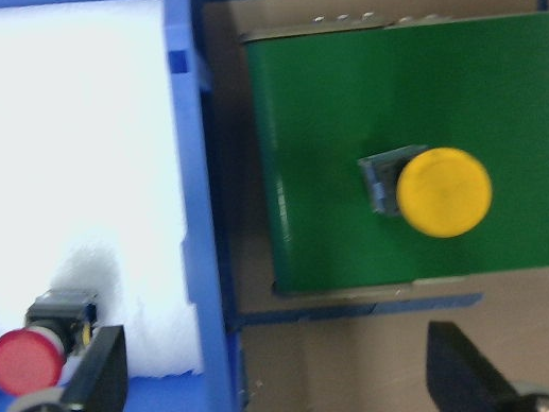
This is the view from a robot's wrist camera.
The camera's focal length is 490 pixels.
Would the gripper still be short of the red cap after advancing 0.13 meters in the direction it points? Answer in JSON.
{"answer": false}
In which direction and by how much should the end effector translate sideways to align with the red cap in m? Answer in JSON. Positive means right.
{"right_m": -0.123}
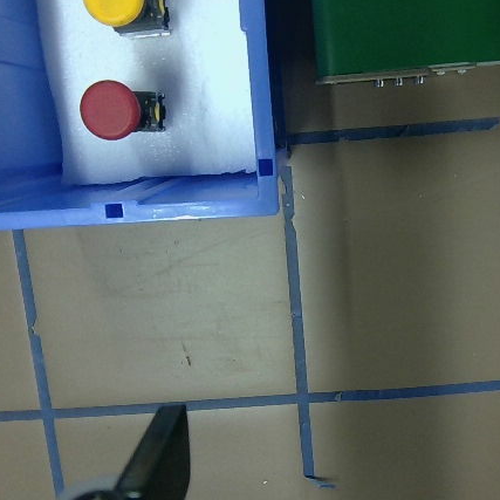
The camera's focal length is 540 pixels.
Would the gripper still be short of the red cap after advancing 0.4 meters in the direction it points? Answer in JSON.
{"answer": false}
In which direction and by how much should the end effector translate sideways to align with the red cap in m? Answer in JSON. Positive means right.
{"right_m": -0.141}
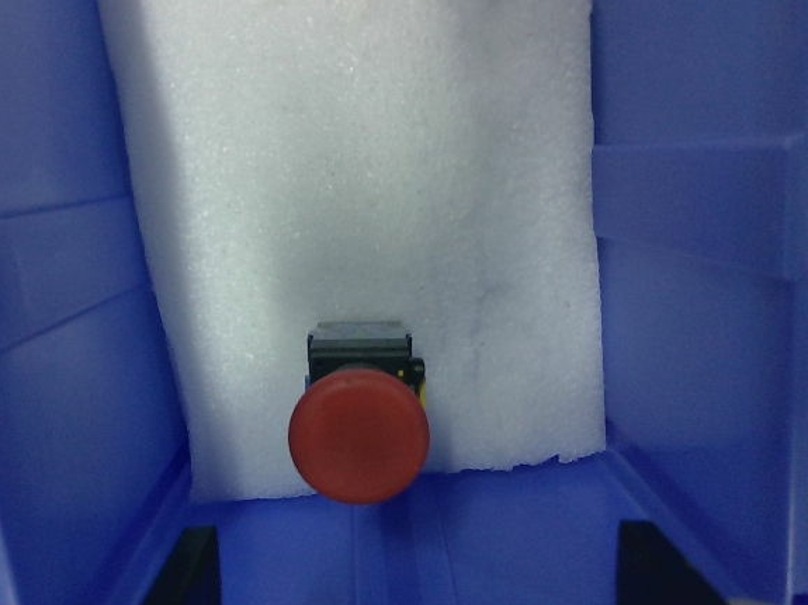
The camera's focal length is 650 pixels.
Would the gripper still be short of the red cap after advancing 0.03 meters in the direction it points? Answer in JSON.
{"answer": false}
In which direction and by how much should the end effector translate sideways to align with the red cap in m? Answer in JSON. Count right as positive.
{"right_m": -0.013}
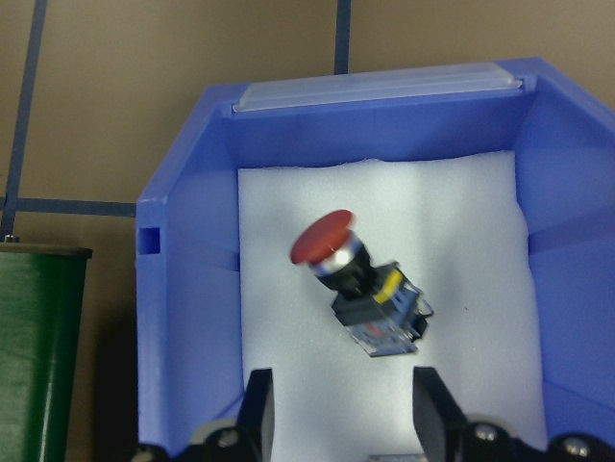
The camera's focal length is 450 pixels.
Would the gripper still be short of the red cap after advancing 0.1 meters in the direction it points? Answer in JSON.
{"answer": false}
